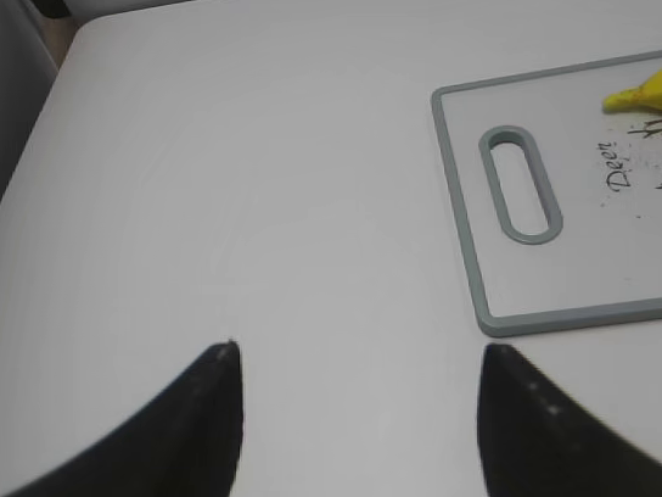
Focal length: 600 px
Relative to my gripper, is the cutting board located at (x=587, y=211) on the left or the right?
Looks like right.
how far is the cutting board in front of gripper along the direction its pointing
The cutting board is 0.28 metres ahead.
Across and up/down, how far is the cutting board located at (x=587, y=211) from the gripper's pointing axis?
It's 0.16 metres to the right and 0.06 metres down.
